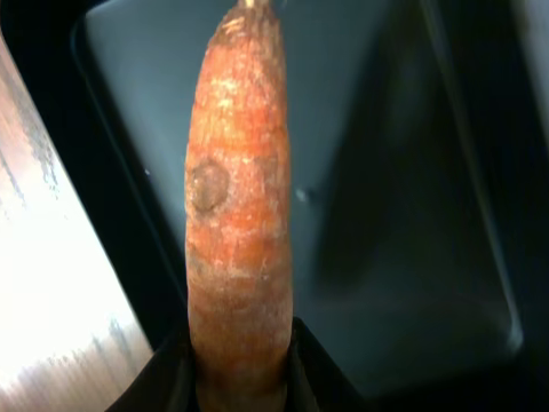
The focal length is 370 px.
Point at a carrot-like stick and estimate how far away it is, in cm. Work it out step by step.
Position in the image: (238, 164)
Edge pixels: (186, 207), (289, 205)
Span in pixels = sqrt((289 - 186)^2 + (207 - 205)^2) = 103 px
True span: about 2.1 cm
Distance from the camera = focal length * true span / span in pixels = 370 * 2.1 / 103 = 7.5 cm
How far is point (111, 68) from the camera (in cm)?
18.8
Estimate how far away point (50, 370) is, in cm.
22.7
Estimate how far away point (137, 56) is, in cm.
18.6
